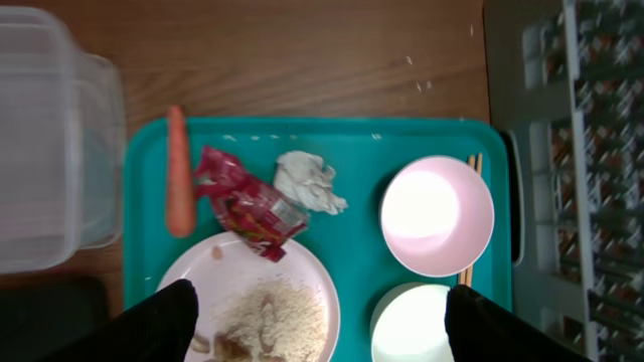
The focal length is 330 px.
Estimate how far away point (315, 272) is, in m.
0.345
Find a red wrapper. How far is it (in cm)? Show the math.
Location: (256, 212)
Edge pixels: (198, 166), (287, 238)
Size in the image = √((287 − 198)² + (238 − 166)²) = 114 px
True size ≈ 11.3 cm
Depth = focal length × true size ÷ size in the image = 330 × 11.3 ÷ 114 = 32.7 cm
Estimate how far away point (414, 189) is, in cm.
34.7
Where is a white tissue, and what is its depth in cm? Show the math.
Location: (303, 176)
Edge pixels: (276, 160), (346, 202)
Size in the image = √((346 − 276)² + (202 − 160)²) = 82 px
True size ≈ 8.0 cm
Depth = focal length × true size ÷ size in the image = 330 × 8.0 ÷ 82 = 32.2 cm
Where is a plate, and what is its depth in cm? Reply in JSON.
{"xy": [224, 277], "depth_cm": 33.9}
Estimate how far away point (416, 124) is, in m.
0.360
